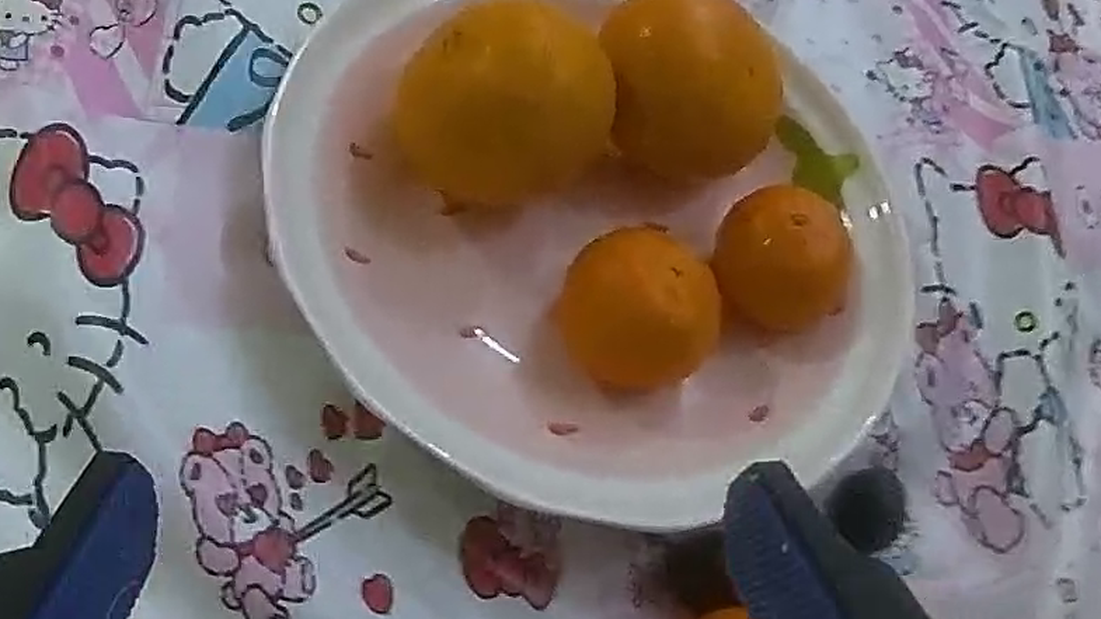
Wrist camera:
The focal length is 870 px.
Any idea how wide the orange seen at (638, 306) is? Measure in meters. 0.044m.
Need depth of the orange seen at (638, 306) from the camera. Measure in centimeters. 21.6cm.
